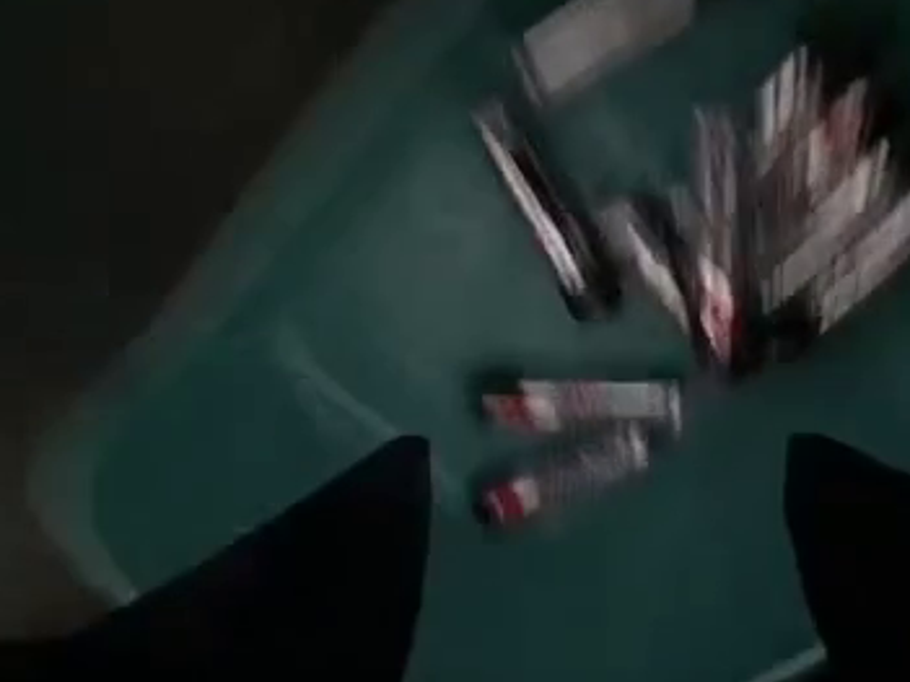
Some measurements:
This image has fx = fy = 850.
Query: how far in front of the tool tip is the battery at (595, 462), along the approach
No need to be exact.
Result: ~6 cm
